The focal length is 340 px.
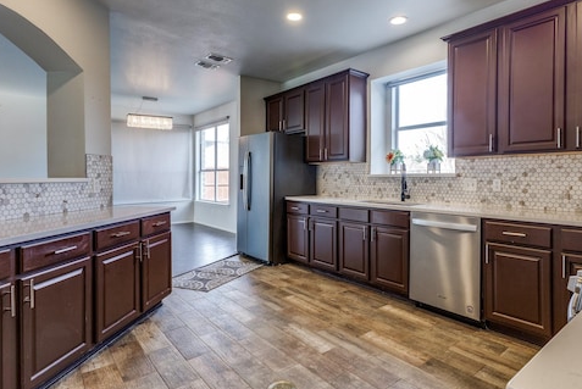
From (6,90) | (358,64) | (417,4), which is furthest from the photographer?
(6,90)

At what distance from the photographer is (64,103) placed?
2.91 meters

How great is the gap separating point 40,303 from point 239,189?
3250 millimetres

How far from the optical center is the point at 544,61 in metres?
2.35

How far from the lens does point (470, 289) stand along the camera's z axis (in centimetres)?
264

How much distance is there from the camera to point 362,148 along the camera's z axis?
4.13m

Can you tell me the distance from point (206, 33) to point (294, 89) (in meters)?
1.48

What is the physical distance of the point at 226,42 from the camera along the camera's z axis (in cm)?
390

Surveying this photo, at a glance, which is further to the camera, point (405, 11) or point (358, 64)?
point (358, 64)

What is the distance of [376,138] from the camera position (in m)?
4.08

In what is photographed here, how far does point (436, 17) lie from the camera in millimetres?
3136

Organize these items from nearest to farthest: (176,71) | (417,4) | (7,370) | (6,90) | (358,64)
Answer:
(7,370)
(417,4)
(358,64)
(176,71)
(6,90)

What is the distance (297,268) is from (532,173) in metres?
2.81

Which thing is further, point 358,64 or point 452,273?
point 358,64

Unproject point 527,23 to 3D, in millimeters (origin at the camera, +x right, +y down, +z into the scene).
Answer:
(1796, -1296, 2410)

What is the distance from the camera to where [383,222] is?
331 cm

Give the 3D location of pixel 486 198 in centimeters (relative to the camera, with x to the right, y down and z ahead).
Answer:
(180, 3, 301)

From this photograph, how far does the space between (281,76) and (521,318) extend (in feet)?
14.5

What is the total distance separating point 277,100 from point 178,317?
11.1 feet

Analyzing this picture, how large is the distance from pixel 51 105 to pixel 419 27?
3505 mm

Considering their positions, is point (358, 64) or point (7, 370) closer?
point (7, 370)

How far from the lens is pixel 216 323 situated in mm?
2815

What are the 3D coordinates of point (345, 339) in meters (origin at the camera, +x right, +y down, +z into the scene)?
(0.41, 1.06, 2.51)
